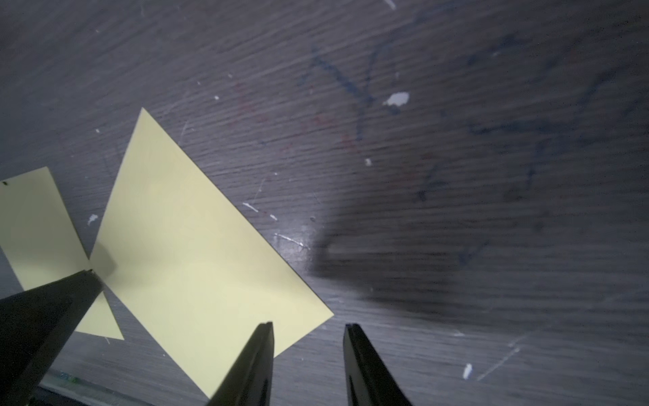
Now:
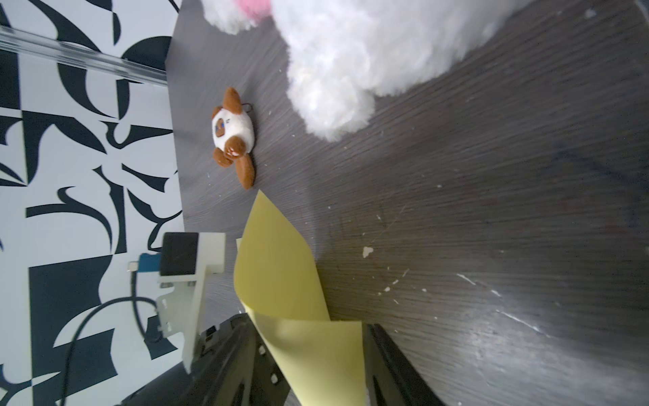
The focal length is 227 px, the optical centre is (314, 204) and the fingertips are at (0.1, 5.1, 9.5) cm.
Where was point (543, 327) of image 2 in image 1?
[305, 242]
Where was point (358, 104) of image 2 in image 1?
out of view
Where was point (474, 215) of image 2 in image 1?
[252, 134]
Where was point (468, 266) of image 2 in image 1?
[251, 193]
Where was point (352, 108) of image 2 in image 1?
out of view
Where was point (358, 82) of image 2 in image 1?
out of view
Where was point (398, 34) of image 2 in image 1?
out of view
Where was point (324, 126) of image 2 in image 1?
out of view
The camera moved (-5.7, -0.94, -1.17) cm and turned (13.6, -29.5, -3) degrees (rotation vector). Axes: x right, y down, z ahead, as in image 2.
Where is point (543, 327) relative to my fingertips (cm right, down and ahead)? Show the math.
In image 1: (305, 242)
Lens distortion: small
With the camera's turn undone = (305, 242) rotated by (-13.6, 29.5, 3) degrees = (432, 314)
Shift in x = 432 - 543 = -111 px
Pixels from centre = 432 - 314 = 118 px
Depth = (focal length · move right - pixels from centre · move ahead) / shift = (227 · (-5.7) - 118 · (-1.17)) / (-111) = (-1293.9 - (-138.06)) / (-111) = -1155.84 / (-111) = 10.4 cm
Right of the camera ≈ 10.5 cm
Down from the camera ≈ 5.3 cm
Offset = (right, down, depth) - fingertips = (10.5, 5.3, 10.4) - (0.1, 5.1, 9.5) = (10.4, 0.2, 0.9) cm
Would closing now pinch that exact spot? no
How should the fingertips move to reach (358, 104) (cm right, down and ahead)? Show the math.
In image 1: out of view, so can't triangulate
Estimated depth ≈ 11.0 cm
Right of the camera ≈ 2.2 cm
Down from the camera ≈ -4.5 cm
Offset = (right, down, depth) - fingertips = (2.2, -4.5, 11.0) - (0.1, 5.1, 9.5) = (2.1, -9.6, 1.5) cm
Would closing now pinch that exact spot? no
